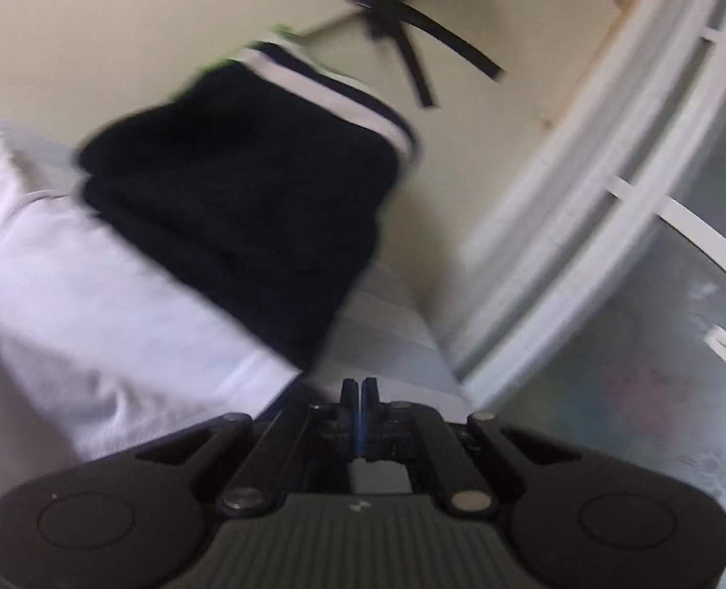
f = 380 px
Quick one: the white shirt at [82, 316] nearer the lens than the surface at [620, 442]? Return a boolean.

True

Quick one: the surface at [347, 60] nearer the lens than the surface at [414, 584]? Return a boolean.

False

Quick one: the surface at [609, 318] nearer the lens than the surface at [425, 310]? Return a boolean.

True

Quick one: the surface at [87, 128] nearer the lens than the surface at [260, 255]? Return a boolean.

False

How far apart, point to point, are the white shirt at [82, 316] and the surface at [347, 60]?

About 11.2 in.

